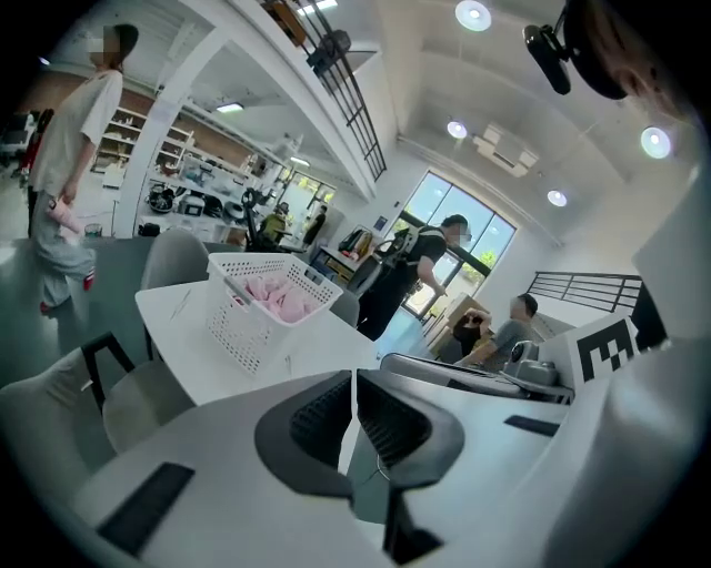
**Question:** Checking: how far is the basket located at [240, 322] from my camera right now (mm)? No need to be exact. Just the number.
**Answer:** 303

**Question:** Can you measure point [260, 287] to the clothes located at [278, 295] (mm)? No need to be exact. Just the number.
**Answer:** 73

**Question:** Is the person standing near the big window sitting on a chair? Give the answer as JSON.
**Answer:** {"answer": "no"}

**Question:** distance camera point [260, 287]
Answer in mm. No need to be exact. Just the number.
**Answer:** 463

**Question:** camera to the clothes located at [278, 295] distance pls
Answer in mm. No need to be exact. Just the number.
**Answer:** 524

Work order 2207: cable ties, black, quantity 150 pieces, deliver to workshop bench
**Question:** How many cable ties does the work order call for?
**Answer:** 150 pieces

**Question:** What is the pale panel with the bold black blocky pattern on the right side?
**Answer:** A square marker board

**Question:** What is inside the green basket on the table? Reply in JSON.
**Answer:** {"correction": "The basket on the table is white, not green.", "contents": "something pink that looks like fabric"}

